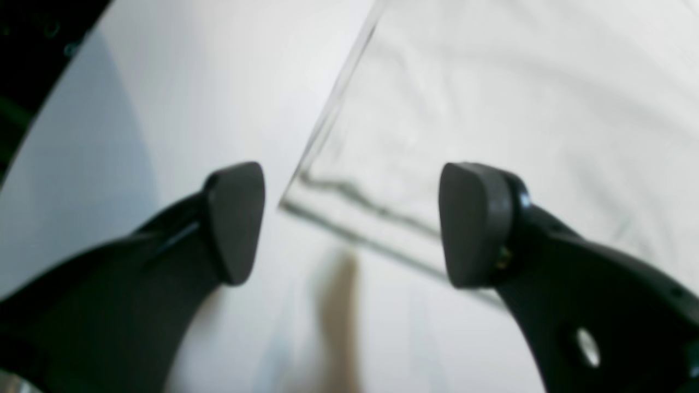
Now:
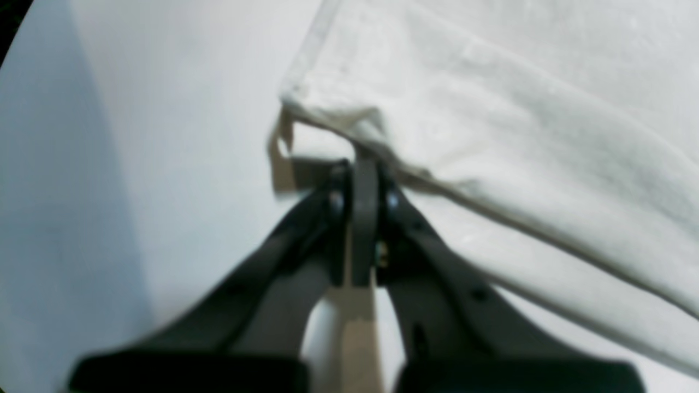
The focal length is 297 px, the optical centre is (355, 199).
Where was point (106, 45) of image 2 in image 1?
[150, 105]
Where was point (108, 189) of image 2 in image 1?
[146, 202]
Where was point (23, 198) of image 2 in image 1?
[80, 206]
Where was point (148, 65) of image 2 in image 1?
[179, 121]
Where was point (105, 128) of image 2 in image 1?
[146, 161]
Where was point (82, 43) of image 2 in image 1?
[132, 103]
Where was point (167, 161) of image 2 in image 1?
[189, 185]
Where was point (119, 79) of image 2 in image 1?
[158, 129]
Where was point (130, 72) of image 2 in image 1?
[166, 125]
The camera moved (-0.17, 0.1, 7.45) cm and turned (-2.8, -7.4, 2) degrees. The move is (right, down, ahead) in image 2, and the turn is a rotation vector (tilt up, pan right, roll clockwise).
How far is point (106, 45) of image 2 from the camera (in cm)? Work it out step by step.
Same point in image 1: (150, 105)
Lens distortion: small
With the camera's turn undone = (150, 105) rotated by (2.8, 7.4, -2) degrees = (197, 103)
Disparity in x = 197 - 106 = 91 px
Pixels from centre = 197 - 355 = -158 px
Depth = (focal length * move right - pixels from centre * move ahead) / disparity = (297 * (-0.17) - (-158) * 7.45) / 91 = (-50.49 - (-1177.1)) / 91 = 1126.61 / 91 = 12.4 cm
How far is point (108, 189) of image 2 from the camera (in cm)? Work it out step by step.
Same point in image 1: (146, 202)
Lens distortion: small
With the camera's turn undone = (146, 202) rotated by (2.8, 7.4, -2) degrees = (199, 194)
Disparity in x = 199 - 108 = 91 px
Pixels from centre = 199 - 355 = -156 px
Depth = (focal length * move right - pixels from centre * move ahead) / disparity = (297 * (-0.17) - (-156) * 7.45) / 91 = (-50.49 - (-1162.2)) / 91 = 1111.71 / 91 = 12.2 cm
